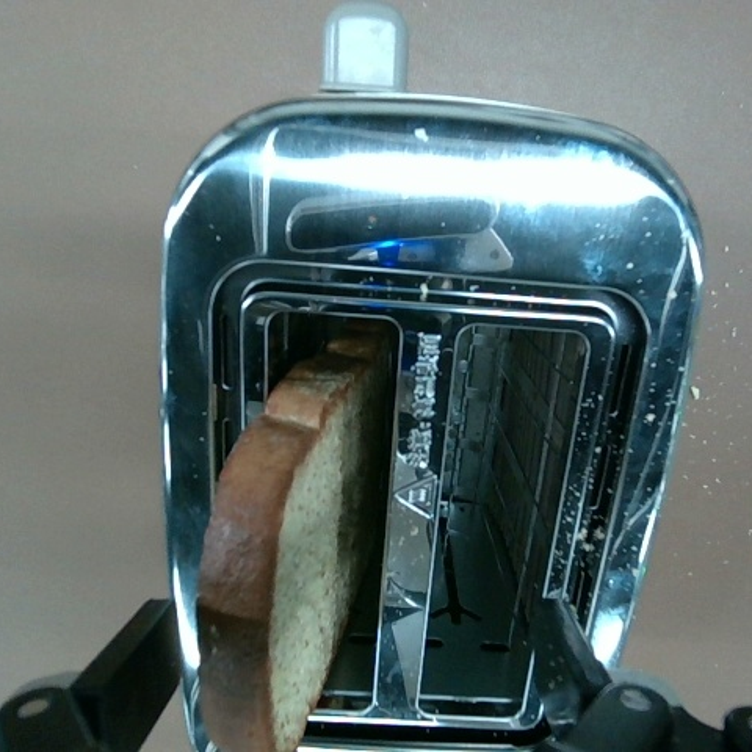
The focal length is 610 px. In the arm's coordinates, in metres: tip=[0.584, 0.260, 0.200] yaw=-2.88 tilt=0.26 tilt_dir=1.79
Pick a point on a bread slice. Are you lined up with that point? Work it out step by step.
Bread slice: pixel (295, 517)
Where the gripper would land: (367, 525)
Error right in the picture ≈ -0.014 m
Error up in the picture ≈ 0.033 m
Picture right, in the arm's axes = (cos(yaw), sin(yaw)) = (cos(-2.88), sin(-2.88)) = (-0.966, -0.259)
Picture up, in the arm's axes = (-sin(yaw), cos(yaw)) = (0.259, -0.966)
Move = error right · picture right + error up · picture up = -0.014 · (-0.966, -0.259) + 0.033 · (0.259, -0.966) = (0.022, -0.028) m
Goal = tip + move = (0.584, 0.260) + (0.022, -0.028) = (0.606, 0.232) m
Length of the move = √(0.022² + (-0.028)²) = 0.036 m
Lined up (within 0.02 m)? 0.036 ≥ 0.02, so no
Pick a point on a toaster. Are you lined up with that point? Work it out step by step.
Toaster: pixel (519, 242)
Where the gripper would land: (367, 525)
Error right in the picture ≈ 0.043 m
Error up in the picture ≈ 0.095 m
Picture right, in the arm's axes = (cos(yaw), sin(yaw)) = (cos(-2.88), sin(-2.88)) = (-0.966, -0.259)
Picture up, in the arm's axes = (-sin(yaw), cos(yaw)) = (0.259, -0.966)
Move = error right · picture right + error up · picture up = 0.043 · (-0.966, -0.259) + 0.095 · (0.259, -0.966) = (-0.017, -0.103) m
Goal = tip + move = (0.584, 0.260) + (-0.017, -0.103) = (0.567, 0.157) m
Length of the move = √((-0.017)² + (-0.103)²) = 0.104 m
Lined up (within 0.02 m)? 0.104 ≥ 0.02, so no
